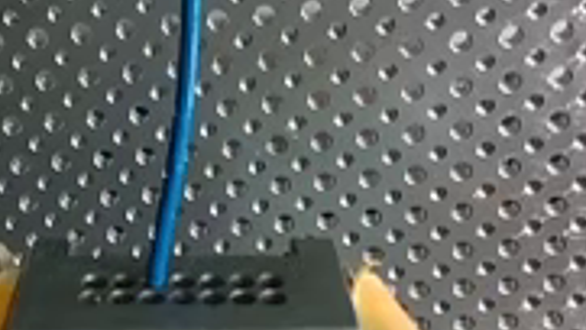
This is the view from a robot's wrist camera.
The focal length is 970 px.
What distance separates pixel (76, 221) from pixel (72, 127)?
A. 0.048 m B. 0.071 m
Answer: A
How far is pixel (513, 69) to pixel (231, 56)?
A. 0.119 m B. 0.058 m
Answer: A
Estimate how far from the lens pixel (72, 127) is.
A. 0.156 m B. 0.261 m C. 0.728 m D. 0.436 m
Answer: D
Compute the depth of pixel (422, 325) in camera coordinates.
A. 4.000 m B. 0.980 m C. 0.485 m D. 1.980 m
Answer: C
Along the viewing direction, how far away is pixel (111, 114)?
A. 0.243 m B. 0.433 m
Answer: B
From the camera, how far is pixel (76, 221)?
A. 0.455 m B. 0.225 m
Answer: A
How far is pixel (231, 56) from me, looking through this camera?
A. 0.423 m B. 0.215 m
Answer: A
Can you measure pixel (493, 156) to pixel (111, 114)?
A. 0.170 m B. 0.119 m C. 0.351 m D. 0.244 m
Answer: A
